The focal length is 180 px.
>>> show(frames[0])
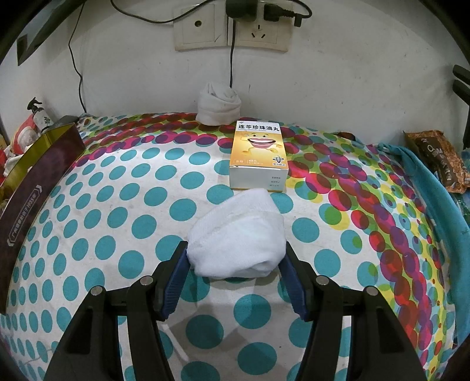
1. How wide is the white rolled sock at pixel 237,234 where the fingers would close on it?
58 millimetres
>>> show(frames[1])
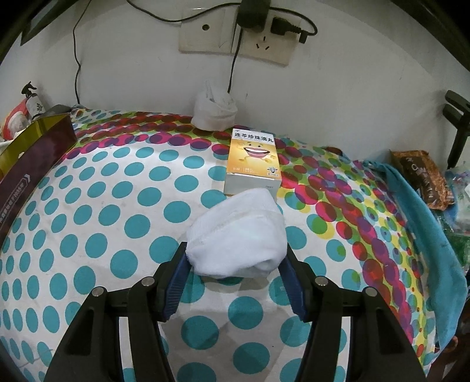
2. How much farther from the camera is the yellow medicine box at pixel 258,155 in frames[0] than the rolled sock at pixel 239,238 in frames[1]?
65 millimetres
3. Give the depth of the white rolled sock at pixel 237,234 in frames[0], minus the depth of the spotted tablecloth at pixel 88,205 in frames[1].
-48 millimetres
